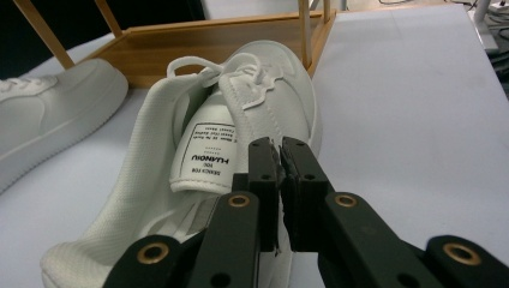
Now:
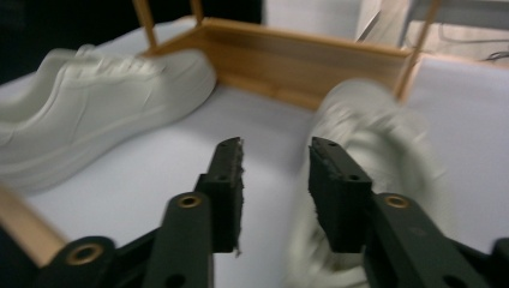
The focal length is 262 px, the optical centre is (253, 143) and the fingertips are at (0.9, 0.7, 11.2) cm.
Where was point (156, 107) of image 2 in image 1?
[59, 124]
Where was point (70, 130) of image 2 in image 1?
out of view
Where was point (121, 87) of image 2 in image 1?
[5, 107]
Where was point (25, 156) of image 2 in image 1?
out of view
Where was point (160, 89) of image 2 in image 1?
[56, 103]
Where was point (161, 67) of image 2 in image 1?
[53, 80]
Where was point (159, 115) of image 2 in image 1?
[65, 132]
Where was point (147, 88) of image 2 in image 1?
[39, 104]
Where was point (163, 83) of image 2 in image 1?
[59, 96]
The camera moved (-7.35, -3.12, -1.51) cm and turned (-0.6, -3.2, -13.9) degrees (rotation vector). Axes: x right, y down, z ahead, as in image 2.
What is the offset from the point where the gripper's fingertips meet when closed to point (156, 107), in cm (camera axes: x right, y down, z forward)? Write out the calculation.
Match in image 1: (59, 124)
Lens distortion: small
Corrected for the turn = (59, 124) rotated by (0.6, 3.2, 13.9) degrees = (90, 79)
Shift in x = 90 - 156 = -66 px
Pixels from centre = 90 - 253 = -163 px
Depth = (focal length × move right - pixels from centre × move ahead) / shift = (262 × (-7.35) - (-163) × (-1.51)) / (-66) = (-1925.7 - 246.13) / (-66) = -2171.83 / (-66) = 32.9 cm
Right of the camera = (x - centre x) × depth / focal length = (156 - 253) × 32.9 / 262 = -12.2 cm
Down from the camera = (y - centre y) × depth / focal length = (107 - 143) × 32.9 / 262 = -4.5 cm
From the fingertips = (right, down, depth) - fingertips = (-12.2, -4.5, 32.9) - (0.9, 0.7, 11.2) = (-13.1, -5.2, 21.7) cm
Between the fingers? no
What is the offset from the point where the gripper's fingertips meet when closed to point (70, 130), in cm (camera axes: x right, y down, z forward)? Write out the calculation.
Match in image 1: out of view, so can't triangulate
Depth by eye ≈ 26.6 cm
Right of the camera ≈ -18.9 cm
Down from the camera ≈ -1.4 cm
From the fingertips = (right, down, depth) - fingertips = (-18.9, -1.4, 26.6) - (0.9, 0.7, 11.2) = (-19.8, -2.1, 15.4) cm
Between the fingers? no
